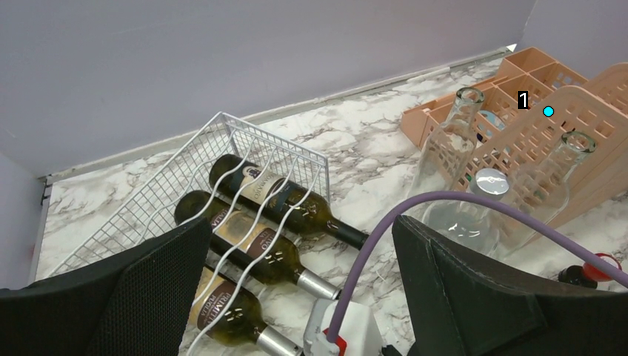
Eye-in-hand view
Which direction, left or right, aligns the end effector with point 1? right
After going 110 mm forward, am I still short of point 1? yes
